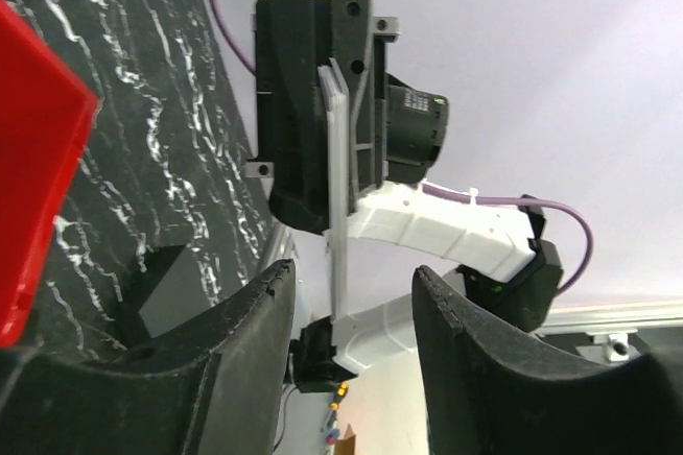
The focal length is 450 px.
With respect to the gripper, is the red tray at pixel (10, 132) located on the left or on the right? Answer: Left.
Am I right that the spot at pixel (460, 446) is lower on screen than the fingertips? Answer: Yes.
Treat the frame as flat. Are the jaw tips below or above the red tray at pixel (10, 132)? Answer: Below.
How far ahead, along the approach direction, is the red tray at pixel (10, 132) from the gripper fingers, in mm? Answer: 110 mm.
